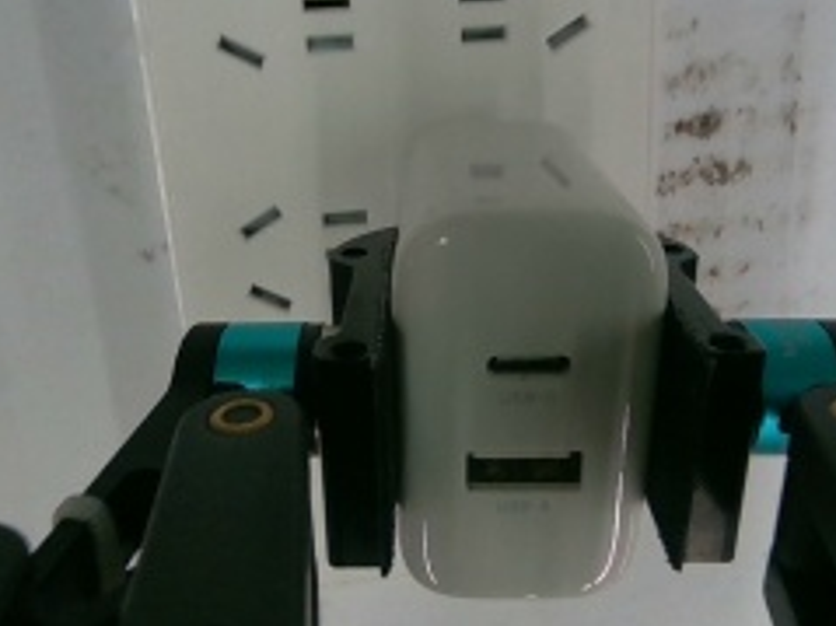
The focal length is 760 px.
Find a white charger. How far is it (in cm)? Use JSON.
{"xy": [533, 274], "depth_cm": 8.2}
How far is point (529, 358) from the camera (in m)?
0.08
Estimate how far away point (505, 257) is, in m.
0.08
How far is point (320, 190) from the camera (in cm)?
12.9
